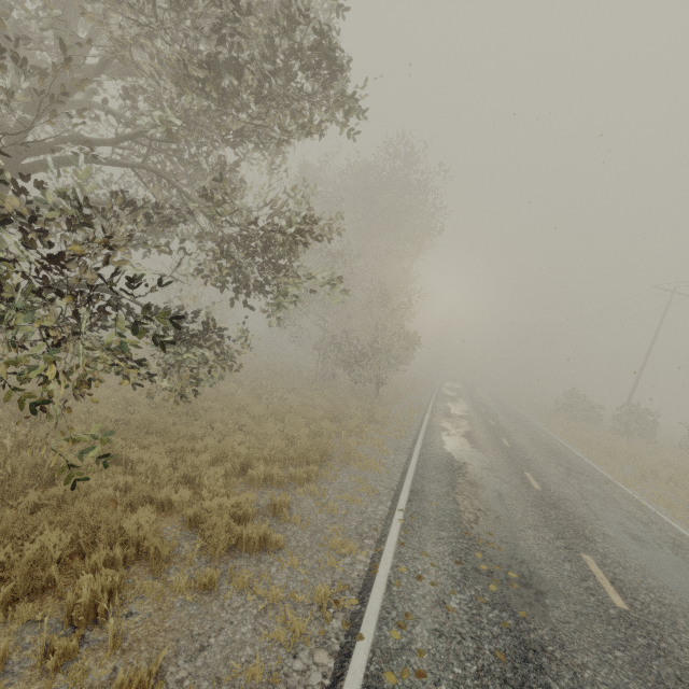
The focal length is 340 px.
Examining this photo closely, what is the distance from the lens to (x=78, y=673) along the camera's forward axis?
3.23 m

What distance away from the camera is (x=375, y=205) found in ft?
71.1

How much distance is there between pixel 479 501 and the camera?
856 cm

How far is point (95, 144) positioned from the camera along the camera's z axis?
7539mm

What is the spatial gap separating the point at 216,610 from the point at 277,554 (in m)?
1.36

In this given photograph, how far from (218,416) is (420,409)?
1351 centimetres

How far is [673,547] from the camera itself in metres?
8.03

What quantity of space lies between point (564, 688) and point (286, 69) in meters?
9.51

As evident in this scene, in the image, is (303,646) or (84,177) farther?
(84,177)

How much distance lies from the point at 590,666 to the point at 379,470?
5.91m

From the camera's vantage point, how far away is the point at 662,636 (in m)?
4.89

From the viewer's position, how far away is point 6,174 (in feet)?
14.6

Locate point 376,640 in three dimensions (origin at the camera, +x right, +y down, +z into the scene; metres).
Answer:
(0.38, 3.53, 4.11)

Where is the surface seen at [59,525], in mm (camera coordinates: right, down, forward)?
(-4000, 2548, 4840)

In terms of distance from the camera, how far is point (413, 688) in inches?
141

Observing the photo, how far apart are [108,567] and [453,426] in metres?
15.3

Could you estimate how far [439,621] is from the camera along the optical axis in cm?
451

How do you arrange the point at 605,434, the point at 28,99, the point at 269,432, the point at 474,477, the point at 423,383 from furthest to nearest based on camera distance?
1. the point at 423,383
2. the point at 605,434
3. the point at 269,432
4. the point at 474,477
5. the point at 28,99

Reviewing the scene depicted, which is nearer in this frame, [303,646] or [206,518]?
[303,646]

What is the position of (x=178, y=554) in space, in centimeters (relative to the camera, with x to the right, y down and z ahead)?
(-234, 296, 484)

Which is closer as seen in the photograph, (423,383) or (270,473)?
(270,473)

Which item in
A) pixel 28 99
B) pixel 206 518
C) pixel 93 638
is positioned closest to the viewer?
pixel 93 638
